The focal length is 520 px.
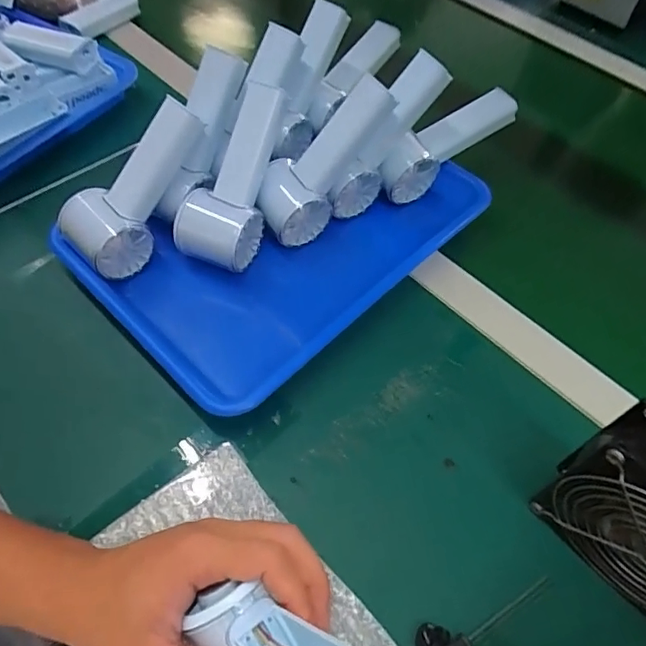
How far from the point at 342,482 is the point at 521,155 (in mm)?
918

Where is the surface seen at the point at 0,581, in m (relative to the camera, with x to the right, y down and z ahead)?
(-0.175, 0.141, 0.281)

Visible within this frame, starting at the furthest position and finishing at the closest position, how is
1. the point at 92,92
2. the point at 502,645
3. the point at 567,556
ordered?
the point at 92,92 > the point at 567,556 > the point at 502,645

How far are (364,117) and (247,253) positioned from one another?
0.485ft

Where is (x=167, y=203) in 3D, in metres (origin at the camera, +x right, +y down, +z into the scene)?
(-0.131, -0.100, 0.435)

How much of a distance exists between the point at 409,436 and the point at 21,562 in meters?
0.252

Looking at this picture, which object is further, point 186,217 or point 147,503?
point 186,217

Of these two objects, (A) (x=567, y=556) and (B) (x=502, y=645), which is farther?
(A) (x=567, y=556)

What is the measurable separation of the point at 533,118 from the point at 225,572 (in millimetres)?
964

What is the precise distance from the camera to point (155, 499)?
348 millimetres

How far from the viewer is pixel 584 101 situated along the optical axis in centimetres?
87.8

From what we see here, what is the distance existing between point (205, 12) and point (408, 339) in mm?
710

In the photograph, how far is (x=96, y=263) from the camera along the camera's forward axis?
1.361 ft

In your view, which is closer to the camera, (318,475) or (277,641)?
(277,641)

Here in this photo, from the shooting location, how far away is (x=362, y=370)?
40.1cm

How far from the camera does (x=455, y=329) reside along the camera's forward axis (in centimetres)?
42.2

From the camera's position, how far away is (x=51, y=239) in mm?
443

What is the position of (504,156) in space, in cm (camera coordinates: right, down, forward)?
(37.1, -34.0, 105.4)

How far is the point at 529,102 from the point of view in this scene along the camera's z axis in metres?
0.908

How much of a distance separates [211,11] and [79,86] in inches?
14.63

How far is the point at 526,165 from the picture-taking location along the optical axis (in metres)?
1.087

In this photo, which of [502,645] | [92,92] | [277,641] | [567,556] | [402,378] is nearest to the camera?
[277,641]

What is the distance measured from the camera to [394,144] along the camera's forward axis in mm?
463
